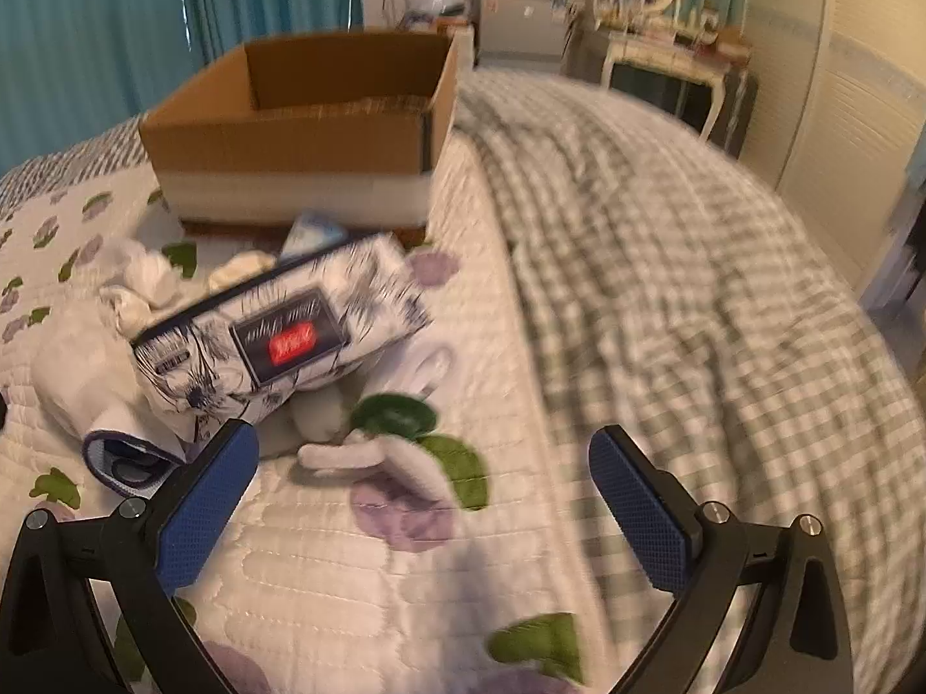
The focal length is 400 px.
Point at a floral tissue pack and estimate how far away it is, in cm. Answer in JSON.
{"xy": [291, 328], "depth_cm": 13.7}
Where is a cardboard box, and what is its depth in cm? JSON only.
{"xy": [334, 124], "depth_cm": 20.6}
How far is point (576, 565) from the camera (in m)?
0.130
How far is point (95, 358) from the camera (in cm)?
15.4
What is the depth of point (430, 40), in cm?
31.1
